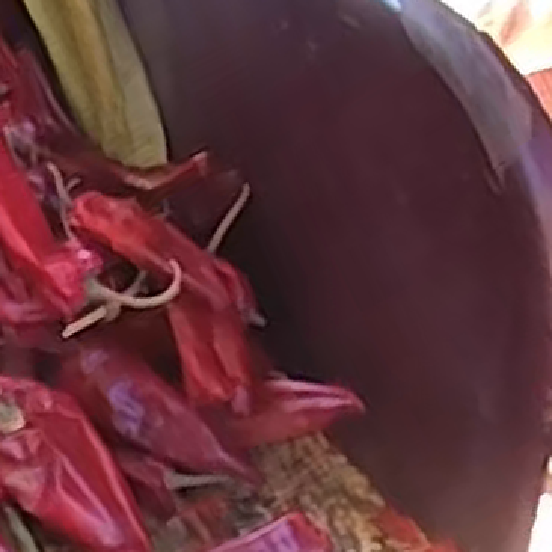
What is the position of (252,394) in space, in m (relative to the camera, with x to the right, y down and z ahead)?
(-0.010, 0.047, 0.480)

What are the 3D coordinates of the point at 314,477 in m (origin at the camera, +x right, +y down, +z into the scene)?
(0.016, 0.085, 0.508)

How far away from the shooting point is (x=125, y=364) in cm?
47.9

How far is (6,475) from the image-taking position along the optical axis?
443mm

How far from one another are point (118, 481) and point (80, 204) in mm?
113

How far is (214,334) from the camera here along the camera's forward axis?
18.95 inches

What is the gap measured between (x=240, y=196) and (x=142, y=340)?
0.244 ft

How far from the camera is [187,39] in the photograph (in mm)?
529

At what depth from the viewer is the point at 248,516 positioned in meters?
0.475

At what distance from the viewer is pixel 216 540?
470 millimetres

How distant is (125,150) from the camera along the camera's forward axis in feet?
1.866

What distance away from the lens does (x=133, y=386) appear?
0.476 metres

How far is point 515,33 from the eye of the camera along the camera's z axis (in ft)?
3.416

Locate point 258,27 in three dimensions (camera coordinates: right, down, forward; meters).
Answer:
(-0.007, -0.096, 0.467)
